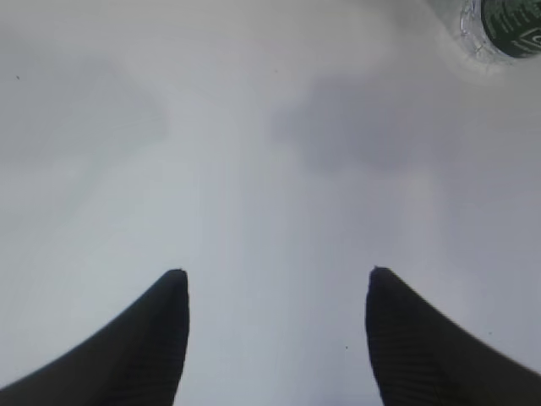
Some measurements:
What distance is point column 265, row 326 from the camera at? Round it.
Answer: 11 in
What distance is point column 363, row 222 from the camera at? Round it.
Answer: 11 in
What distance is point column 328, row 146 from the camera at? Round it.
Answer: 11 in
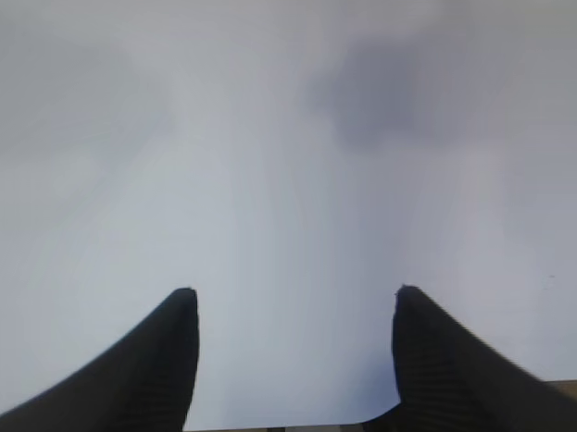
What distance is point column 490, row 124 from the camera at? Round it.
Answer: 11 in
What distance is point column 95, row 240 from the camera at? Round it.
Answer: 11 in
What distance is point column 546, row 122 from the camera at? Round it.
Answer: 11 in
